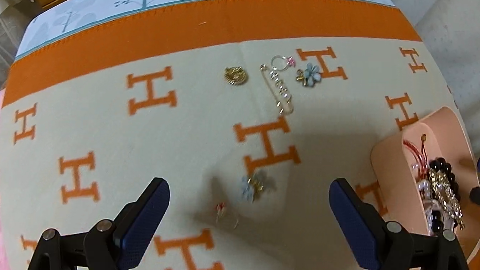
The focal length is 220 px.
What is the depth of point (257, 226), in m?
0.15
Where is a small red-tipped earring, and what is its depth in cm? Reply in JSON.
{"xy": [222, 209], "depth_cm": 15.6}
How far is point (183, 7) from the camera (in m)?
0.23
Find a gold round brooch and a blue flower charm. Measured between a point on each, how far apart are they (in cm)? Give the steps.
Gold round brooch: pixel (236, 75), depth ≈ 19.5 cm
Blue flower charm: pixel (309, 74), depth ≈ 19.9 cm
Difference across the image ≈ 6.9 cm
Depth difference = 19.9 − 19.5 = 0.4 cm
Distance = √(difference across the image² + depth difference²) = √(6.9² + 0.4²) = 6.9 cm
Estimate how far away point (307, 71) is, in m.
0.20
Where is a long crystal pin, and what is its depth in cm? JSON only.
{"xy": [281, 91], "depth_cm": 19.7}
